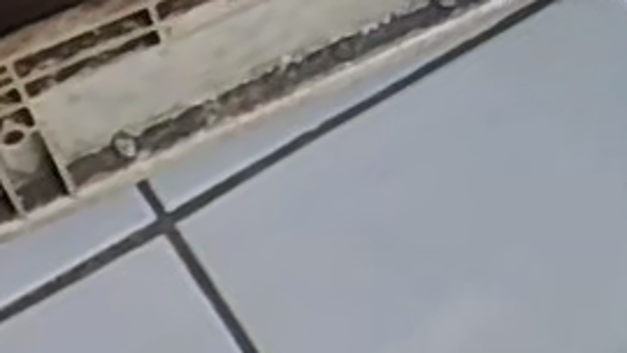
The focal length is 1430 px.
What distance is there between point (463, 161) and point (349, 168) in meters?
0.071

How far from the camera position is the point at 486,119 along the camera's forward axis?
80.3 cm

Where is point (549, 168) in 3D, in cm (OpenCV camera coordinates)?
(12.9, -0.4, 77.6)

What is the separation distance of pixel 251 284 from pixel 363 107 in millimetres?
120

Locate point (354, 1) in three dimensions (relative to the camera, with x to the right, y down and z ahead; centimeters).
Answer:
(2.3, -9.9, 80.5)

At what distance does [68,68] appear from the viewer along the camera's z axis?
717 millimetres

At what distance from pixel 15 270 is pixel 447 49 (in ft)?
0.898

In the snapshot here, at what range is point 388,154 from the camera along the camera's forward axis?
82.4 centimetres

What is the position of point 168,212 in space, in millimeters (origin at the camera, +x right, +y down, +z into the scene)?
(-80, 20, 813)

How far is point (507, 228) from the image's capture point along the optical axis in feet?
2.527

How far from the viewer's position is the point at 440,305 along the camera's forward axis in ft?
2.519

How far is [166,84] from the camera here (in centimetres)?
78.4

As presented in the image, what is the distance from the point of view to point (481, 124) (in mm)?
803

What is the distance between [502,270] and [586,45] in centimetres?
14.5

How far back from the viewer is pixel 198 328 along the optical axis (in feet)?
2.480

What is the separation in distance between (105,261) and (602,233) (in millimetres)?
271

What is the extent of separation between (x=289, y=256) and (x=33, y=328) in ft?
0.481

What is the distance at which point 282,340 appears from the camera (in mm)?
801
